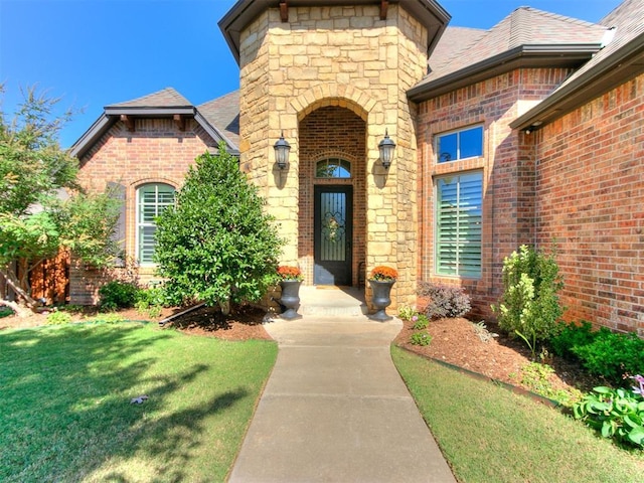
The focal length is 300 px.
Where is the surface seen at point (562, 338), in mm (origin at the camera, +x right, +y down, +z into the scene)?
(3065, 1235, 3830)

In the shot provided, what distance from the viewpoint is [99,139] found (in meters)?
7.89

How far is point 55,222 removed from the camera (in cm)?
620

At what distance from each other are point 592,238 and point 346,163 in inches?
221

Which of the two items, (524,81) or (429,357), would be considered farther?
(524,81)

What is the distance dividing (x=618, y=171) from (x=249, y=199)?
5.25 metres

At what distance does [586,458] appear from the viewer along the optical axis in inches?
86.7

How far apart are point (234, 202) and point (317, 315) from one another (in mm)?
2615

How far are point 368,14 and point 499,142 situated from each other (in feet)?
11.6

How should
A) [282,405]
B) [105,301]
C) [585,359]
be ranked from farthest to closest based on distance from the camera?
[105,301] > [585,359] > [282,405]

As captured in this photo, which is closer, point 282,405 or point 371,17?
point 282,405

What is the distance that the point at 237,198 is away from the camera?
5.37 meters

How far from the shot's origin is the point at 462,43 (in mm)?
8719

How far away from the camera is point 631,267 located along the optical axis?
3.52 metres

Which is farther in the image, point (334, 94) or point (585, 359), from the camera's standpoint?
point (334, 94)

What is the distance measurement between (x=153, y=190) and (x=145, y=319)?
3477mm

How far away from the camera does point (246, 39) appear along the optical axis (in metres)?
6.62

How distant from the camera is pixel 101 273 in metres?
7.54

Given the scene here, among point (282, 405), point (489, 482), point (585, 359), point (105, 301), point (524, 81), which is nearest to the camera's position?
point (489, 482)

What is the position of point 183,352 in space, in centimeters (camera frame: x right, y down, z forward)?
(-194, 156, 422)

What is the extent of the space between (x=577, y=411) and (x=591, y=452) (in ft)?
1.67

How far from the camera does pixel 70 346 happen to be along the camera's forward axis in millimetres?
4559

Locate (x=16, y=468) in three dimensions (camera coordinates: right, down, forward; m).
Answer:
(-2.09, 1.55, 2.06)
